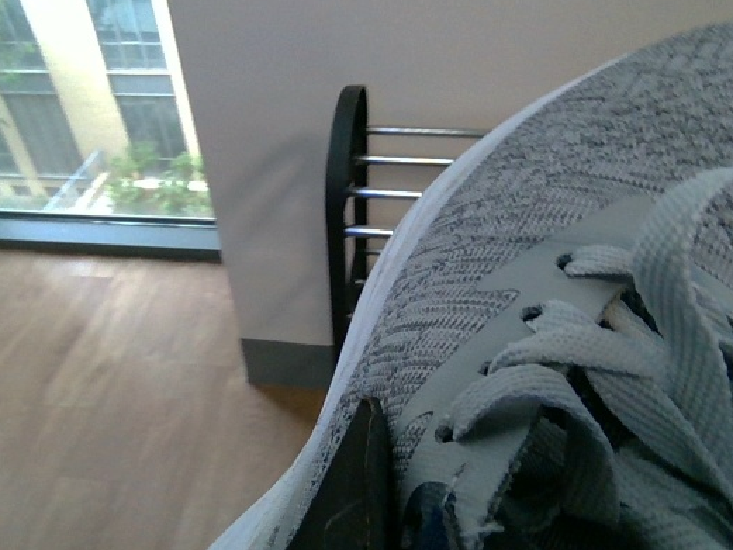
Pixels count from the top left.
How far off is the shoe at <547, 231> from pixel <448, 286>? Use inches. Number only. 0.8
How far off is pixel <222, 0> from pixel <687, 293>? Use inches. Number only. 21.3
How far off is pixel <38, 515> from pixel <234, 453>? Use inches. Number only. 11.0
How far off is pixel <231, 17> from pixel <619, 546>? Use inches. Number only. 21.8
8.3 inches — is the shoe at <547, 231> closer than that to the camera? True or false? true
Which is nearer to the camera, would you say: pixel <38, 515> or pixel <619, 546>? pixel <619, 546>
Please report the distance between the lens and pixel <231, 17>. Use inches. Number only. 20.8
Estimate how far from the lens pixel <687, 293> is. Use inches. Number only. 3.0
